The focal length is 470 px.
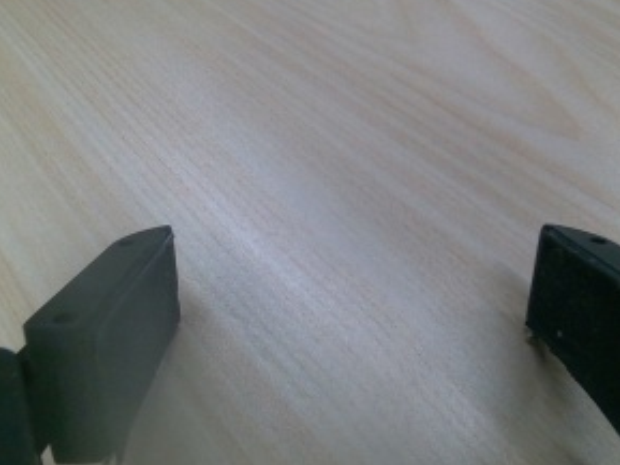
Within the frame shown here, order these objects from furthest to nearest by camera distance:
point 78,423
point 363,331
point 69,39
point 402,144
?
point 69,39 → point 402,144 → point 363,331 → point 78,423

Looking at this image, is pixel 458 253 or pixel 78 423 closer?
pixel 78 423

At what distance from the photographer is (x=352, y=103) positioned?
134 mm

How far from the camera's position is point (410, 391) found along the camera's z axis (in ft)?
0.322

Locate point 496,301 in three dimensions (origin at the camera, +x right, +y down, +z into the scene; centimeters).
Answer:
(4.3, 1.6, 10.7)

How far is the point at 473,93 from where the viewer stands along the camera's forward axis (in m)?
0.136

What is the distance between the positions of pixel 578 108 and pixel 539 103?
0.011 m

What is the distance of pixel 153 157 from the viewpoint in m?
0.127

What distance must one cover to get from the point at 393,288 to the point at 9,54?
0.457 feet

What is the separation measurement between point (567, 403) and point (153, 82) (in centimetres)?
13.6

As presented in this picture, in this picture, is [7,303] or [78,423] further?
[7,303]

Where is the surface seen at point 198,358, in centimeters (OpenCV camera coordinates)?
(-2.4, 2.8, 10.2)

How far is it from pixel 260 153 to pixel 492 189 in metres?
0.062

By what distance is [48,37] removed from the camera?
0.150 metres

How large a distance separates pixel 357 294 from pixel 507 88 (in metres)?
0.079

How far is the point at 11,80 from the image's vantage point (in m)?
0.141

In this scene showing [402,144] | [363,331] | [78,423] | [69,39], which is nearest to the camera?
[78,423]

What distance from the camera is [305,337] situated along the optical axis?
104mm

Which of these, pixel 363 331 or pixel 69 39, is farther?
pixel 69 39

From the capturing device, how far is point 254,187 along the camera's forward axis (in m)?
0.122

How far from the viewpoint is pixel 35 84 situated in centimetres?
14.0

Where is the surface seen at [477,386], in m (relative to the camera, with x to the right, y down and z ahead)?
(0.035, 0.033, 0.099)
